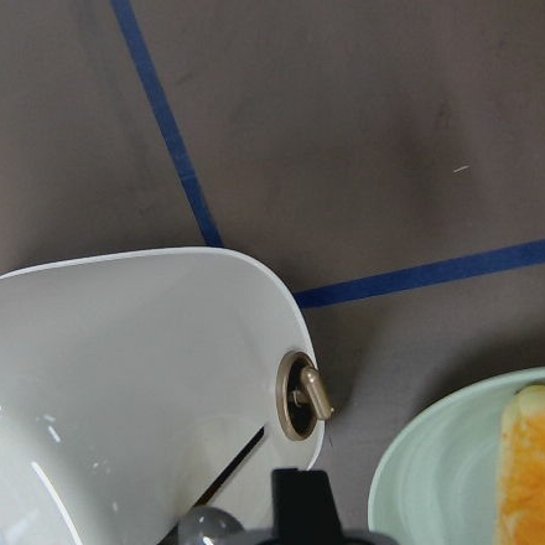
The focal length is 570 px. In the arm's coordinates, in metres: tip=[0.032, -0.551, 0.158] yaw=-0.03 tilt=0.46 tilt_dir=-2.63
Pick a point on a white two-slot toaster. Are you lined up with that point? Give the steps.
White two-slot toaster: at (89, 389)
Where the gripper would land: (393, 331)
Offset right in the picture ~ -0.067 m
Offset up in the picture ~ 0.026 m, after correcting for the viewing angle (in raw pixels, the point is below the landing spot)
Picture right, in the arm's axes = (cos(yaw), sin(yaw)) = (cos(-0.03), sin(-0.03)) = (1.000, -0.030)
Picture up, in the arm's axes = (-sin(yaw), cos(yaw)) = (0.030, 1.000)
Move = offset right * picture right + offset up * picture up = -0.067 * (1.000, -0.030) + 0.026 * (0.030, 1.000) = (-0.066, 0.028) m
Target = tip + move = (0.032, -0.551) + (-0.066, 0.028) = (-0.034, -0.523) m
Distance to move = sqrt((-0.066)**2 + 0.028**2) = 0.072 m
Lined up (within 0.02 m)? 0.072 >= 0.02, so no
